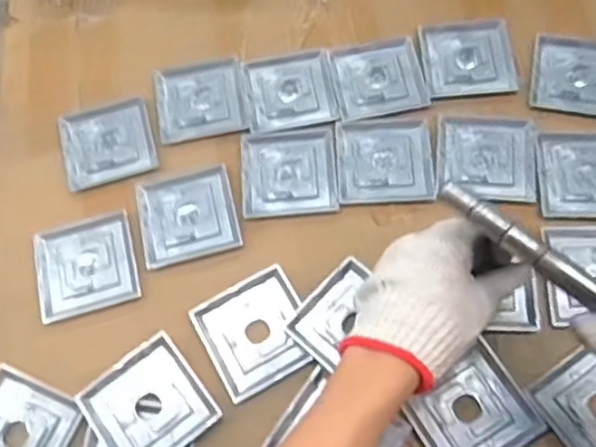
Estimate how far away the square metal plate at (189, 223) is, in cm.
59.9
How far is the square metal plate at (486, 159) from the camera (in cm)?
60.2
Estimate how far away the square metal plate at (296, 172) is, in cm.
61.1
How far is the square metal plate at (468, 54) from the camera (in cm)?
64.8
